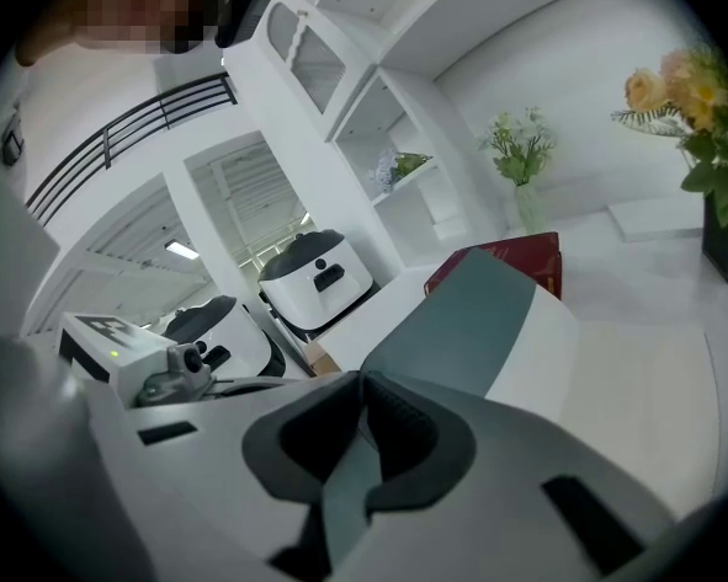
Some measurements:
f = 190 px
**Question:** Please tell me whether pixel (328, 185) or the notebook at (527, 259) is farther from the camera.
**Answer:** pixel (328, 185)

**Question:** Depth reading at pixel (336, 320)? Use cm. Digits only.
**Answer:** 92.5

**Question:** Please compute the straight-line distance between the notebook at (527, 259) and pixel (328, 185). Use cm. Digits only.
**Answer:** 119.1

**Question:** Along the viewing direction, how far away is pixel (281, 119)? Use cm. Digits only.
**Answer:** 98.2

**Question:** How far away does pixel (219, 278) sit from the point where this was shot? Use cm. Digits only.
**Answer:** 127.2

